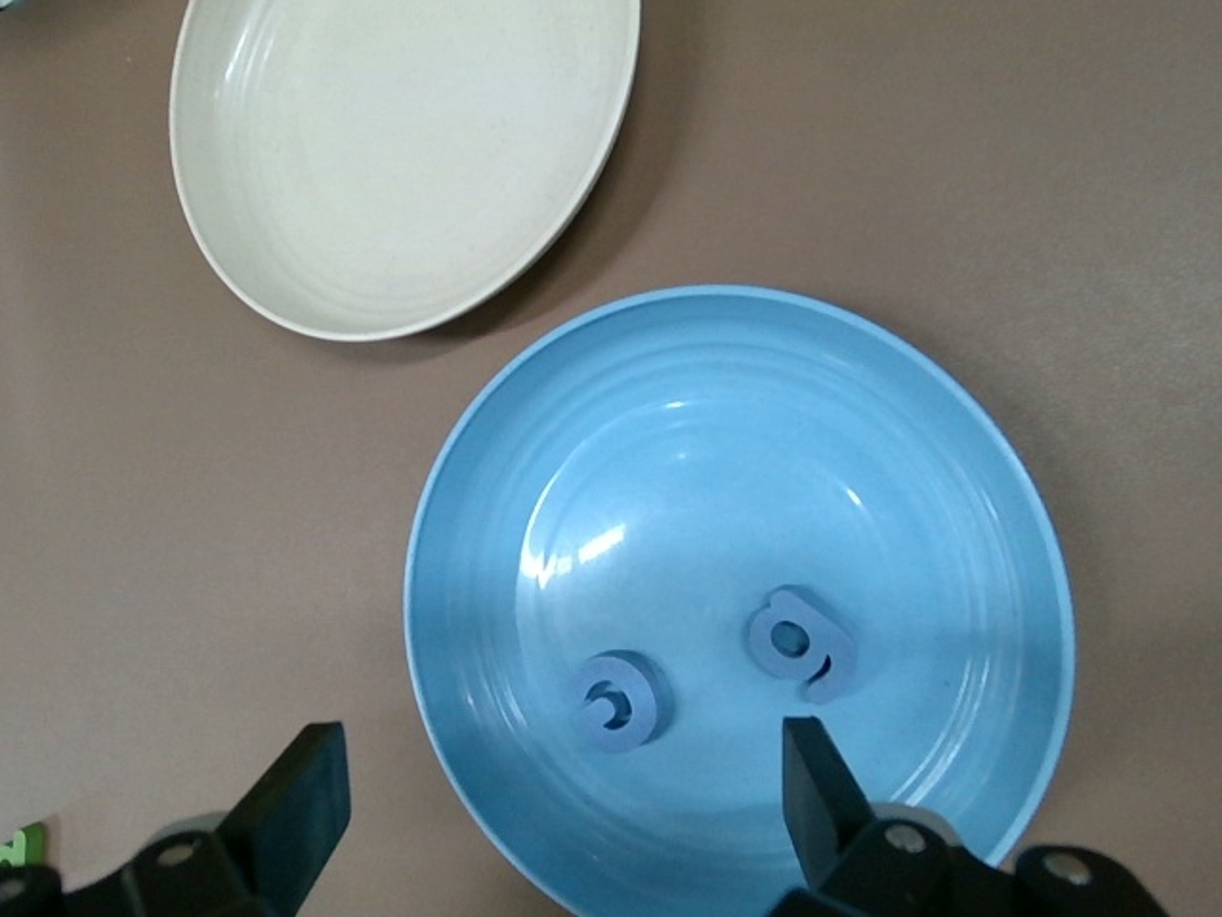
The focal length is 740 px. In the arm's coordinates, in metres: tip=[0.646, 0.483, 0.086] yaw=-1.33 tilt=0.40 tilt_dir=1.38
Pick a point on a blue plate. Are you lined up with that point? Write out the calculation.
Blue plate: pixel (701, 459)
Spot straight below the gripper: (666, 659)
Error right in the picture ≈ 0.013 m
Error up in the picture ≈ 0.063 m
Picture right, in the arm's axes = (cos(yaw), sin(yaw)) = (cos(-1.33), sin(-1.33)) = (0.238, -0.971)
Picture up, in the arm's axes = (-sin(yaw), cos(yaw)) = (0.971, 0.238)
Move = error right · picture right + error up · picture up = 0.013 · (0.238, -0.971) + 0.063 · (0.971, 0.238) = (0.064, 0.002) m
Target = tip + move = (0.646, 0.483) + (0.064, 0.002) = (0.710, 0.485) m
Distance to move = √(0.064² + 0.002²) = 0.064 m
Lined up (within 0.02 m)? 0.064 ≥ 0.02, so no
